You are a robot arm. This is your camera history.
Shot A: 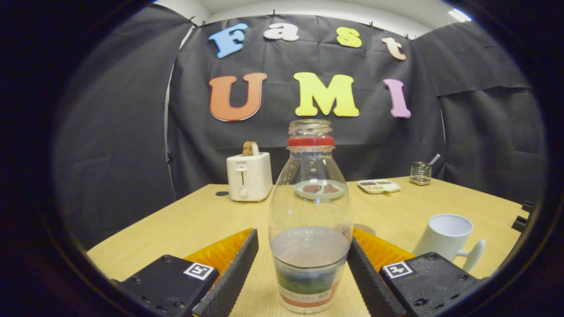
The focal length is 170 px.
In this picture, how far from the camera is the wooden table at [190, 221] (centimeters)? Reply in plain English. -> The depth is 36.1 centimeters.
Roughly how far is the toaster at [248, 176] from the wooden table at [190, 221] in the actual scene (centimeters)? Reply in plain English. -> 24.1 centimeters
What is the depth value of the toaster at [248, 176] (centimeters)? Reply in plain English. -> It's about 52.3 centimeters away.
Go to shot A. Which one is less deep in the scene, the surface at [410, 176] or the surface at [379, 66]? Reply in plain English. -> It's the surface at [410, 176].
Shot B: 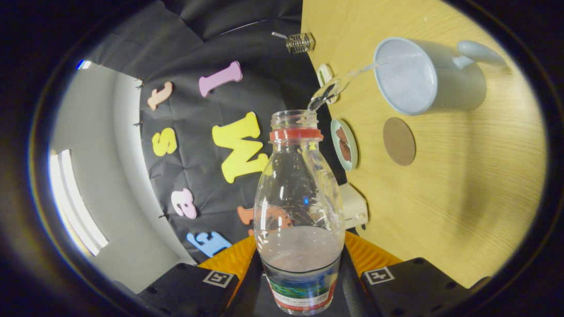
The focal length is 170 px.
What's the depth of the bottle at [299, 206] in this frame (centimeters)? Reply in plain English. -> Estimated at 8.3 centimeters.
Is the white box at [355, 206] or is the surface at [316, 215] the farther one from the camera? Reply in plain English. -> The white box at [355, 206], I'd say.
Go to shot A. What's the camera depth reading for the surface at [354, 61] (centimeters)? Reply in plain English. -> Its depth is about 83.1 centimeters.
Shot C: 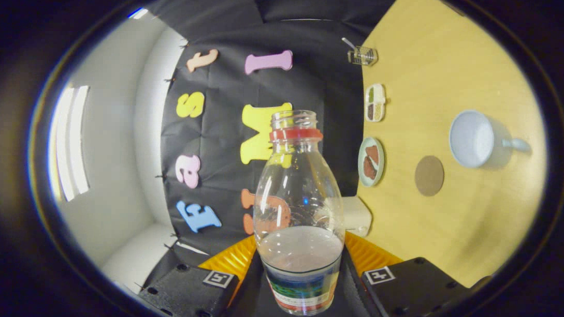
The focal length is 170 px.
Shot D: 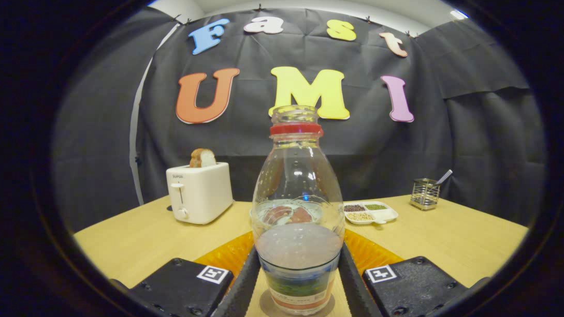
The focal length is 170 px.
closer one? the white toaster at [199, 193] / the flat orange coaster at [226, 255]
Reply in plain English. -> I'd say the flat orange coaster.
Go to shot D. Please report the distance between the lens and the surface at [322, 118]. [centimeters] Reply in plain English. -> It's roughly 66.6 centimeters from the lens.
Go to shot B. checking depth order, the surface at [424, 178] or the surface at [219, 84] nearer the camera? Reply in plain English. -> The surface at [424, 178] is the nearer one.
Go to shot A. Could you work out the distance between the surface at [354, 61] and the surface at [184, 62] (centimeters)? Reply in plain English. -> Best guess: 107.4 centimeters.
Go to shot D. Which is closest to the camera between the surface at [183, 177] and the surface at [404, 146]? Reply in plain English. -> The surface at [183, 177], I think.
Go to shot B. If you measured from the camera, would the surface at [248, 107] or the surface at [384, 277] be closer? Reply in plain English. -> Pretty sure it's the surface at [384, 277].
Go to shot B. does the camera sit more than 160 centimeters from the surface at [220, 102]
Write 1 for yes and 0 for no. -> 0
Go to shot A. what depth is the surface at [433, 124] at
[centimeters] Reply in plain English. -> Somewhere near 80.8 centimeters.
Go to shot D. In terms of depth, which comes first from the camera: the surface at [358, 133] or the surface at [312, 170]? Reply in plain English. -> The nearer one is the surface at [312, 170].
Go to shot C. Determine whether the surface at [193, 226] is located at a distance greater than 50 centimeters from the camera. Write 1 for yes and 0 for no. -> 1
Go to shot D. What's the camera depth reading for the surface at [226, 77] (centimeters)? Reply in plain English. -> Estimated at 67.5 centimeters.
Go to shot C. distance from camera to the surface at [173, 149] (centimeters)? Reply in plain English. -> Somewhere near 107.9 centimeters.
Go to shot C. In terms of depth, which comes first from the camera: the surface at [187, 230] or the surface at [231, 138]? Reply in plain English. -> Going with the surface at [231, 138].
